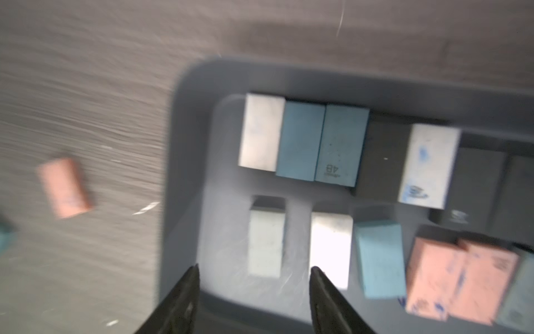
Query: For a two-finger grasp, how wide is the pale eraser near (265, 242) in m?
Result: ~0.025 m
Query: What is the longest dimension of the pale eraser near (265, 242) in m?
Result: ~0.046 m
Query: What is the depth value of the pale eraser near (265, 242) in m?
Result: ~0.132 m
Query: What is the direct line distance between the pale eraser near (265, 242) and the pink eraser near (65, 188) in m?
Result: ~0.171 m
